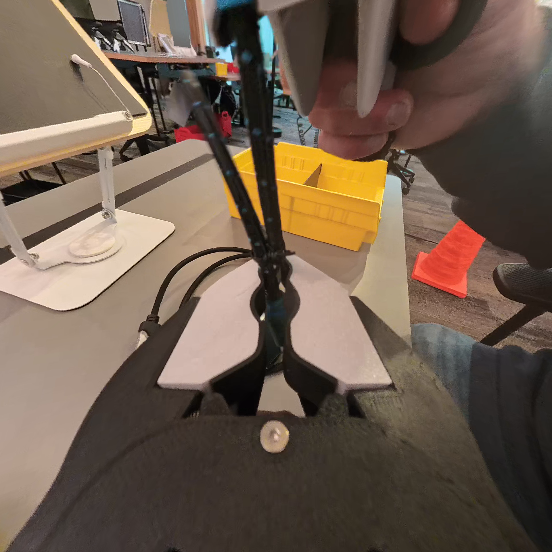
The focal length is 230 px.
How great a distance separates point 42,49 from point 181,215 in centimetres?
26.1

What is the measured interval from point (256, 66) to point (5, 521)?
1.028 ft

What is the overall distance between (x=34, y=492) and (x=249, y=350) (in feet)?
0.81

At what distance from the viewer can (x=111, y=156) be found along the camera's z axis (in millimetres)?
342

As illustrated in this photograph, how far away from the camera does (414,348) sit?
0.33m

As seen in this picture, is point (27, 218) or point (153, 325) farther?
point (27, 218)

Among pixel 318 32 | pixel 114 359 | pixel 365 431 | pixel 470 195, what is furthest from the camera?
pixel 114 359

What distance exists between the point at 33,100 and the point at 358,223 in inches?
17.04

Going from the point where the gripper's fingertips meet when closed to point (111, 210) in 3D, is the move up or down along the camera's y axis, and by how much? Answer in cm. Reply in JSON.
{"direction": "up", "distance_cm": 10.7}

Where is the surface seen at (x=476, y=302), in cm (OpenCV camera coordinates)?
(116.5, 15.3, 134.8)

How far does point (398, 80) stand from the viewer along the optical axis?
0.419 feet

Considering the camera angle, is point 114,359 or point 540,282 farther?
point 540,282

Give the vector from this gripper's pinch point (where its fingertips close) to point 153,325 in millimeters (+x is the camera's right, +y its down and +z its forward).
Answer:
(-140, 66, 121)

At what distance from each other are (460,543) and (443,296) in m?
1.63

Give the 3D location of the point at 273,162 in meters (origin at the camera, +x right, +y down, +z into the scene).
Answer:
(-0.001, -0.044, 0.090)

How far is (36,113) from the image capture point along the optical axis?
24.9 centimetres

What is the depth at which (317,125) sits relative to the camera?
14.3 centimetres

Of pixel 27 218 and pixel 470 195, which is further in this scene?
pixel 27 218

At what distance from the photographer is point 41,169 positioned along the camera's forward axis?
2.21 metres

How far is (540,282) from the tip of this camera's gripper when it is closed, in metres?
0.36

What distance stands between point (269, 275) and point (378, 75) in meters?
0.09

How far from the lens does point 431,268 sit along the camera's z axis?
1.41 metres

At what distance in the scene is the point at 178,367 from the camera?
67 mm

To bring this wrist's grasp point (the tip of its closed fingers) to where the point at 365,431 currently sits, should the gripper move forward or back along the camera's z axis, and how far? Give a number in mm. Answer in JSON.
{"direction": "back", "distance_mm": 93}

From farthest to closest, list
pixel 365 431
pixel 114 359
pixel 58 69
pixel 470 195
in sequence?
pixel 58 69 → pixel 114 359 → pixel 470 195 → pixel 365 431

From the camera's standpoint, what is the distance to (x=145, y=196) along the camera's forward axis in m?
0.52

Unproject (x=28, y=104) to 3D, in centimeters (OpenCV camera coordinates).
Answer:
(-26.4, -18.2, 24.6)
